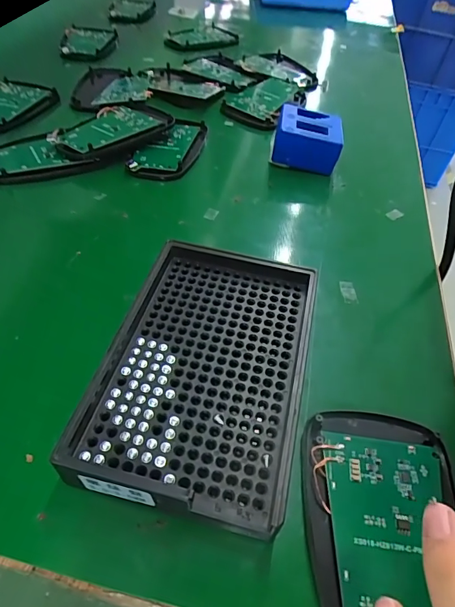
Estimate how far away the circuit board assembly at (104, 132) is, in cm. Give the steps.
Opposite edges: (57, 150), (170, 115)
Physical size ≈ 10.0 cm
Size in the image = √((170 − 57)² + (150 − 115)²) = 118 px
Focal length ≈ 420 px
Distance = focal length × physical size ÷ size in the image = 420 × 10.0 ÷ 118 = 35.6 cm
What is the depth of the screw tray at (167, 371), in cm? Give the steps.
Opposite edges: (233, 252), (159, 507)
Physical size ≈ 13.0 cm
Size in the image = √((233 − 159)² + (507 − 252)²) = 266 px
Distance = focal length × physical size ÷ size in the image = 420 × 13.0 ÷ 266 = 20.5 cm
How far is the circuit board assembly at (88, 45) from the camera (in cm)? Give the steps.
Opposite edges: (60, 41), (116, 46)
Physical size ≈ 6.9 cm
Size in the image = √((116 − 60)² + (46 − 41)²) = 56 px
Distance = focal length × physical size ÷ size in the image = 420 × 6.9 ÷ 56 = 51.8 cm
